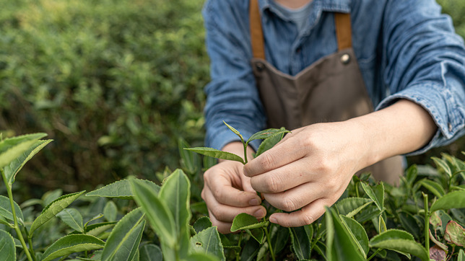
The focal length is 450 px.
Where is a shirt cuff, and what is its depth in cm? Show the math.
Position in the image: (436, 110)
Opposite edges: (403, 89), (462, 134)
Size in pixels = sqrt((462 - 403)**2 + (134 - 89)**2) = 74 px
Actual size ~ 12.7 cm
Distance = focal length * actual size / size in pixels = 450 * 12.7 / 74 = 77.2 cm
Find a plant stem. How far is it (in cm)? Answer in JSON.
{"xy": [427, 238], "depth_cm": 46.9}
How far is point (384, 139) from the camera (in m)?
0.680
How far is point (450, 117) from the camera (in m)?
0.792
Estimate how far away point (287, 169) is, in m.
0.570
